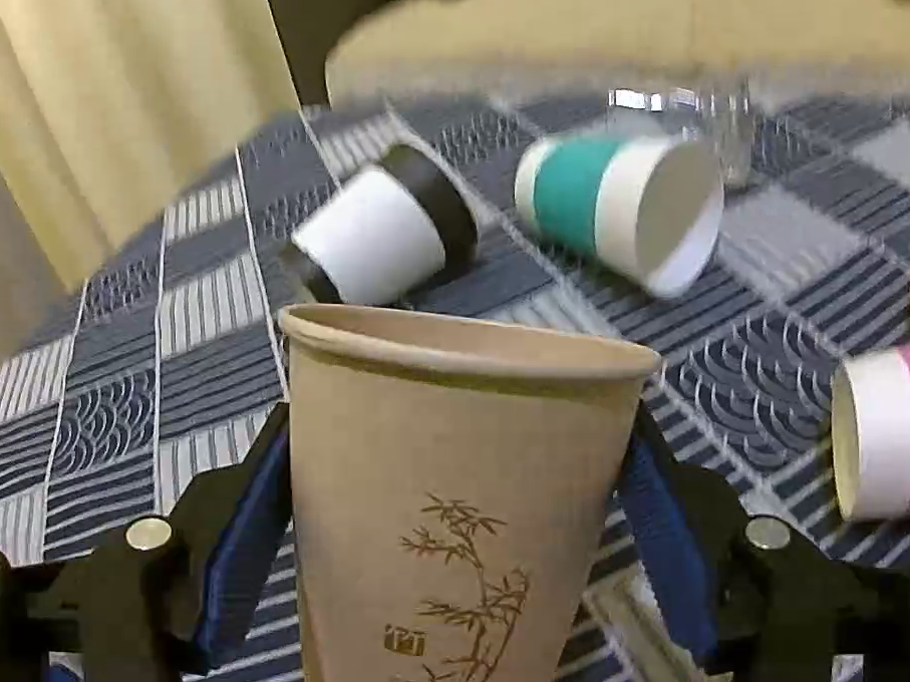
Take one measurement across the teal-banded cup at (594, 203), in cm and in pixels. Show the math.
Real span ≈ 10.9 cm
Edge pixels: (514, 188), (718, 227)
Span in pixels = sqrt((718 - 514)^2 + (227 - 188)^2) = 208 px
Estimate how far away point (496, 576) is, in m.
0.085
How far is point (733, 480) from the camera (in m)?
0.200
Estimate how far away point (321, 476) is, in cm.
8.8
